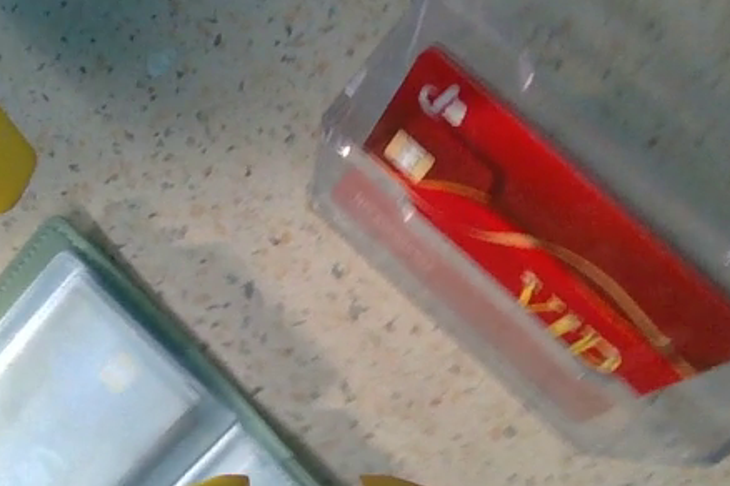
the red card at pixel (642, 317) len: 84 mm
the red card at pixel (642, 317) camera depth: 132 mm
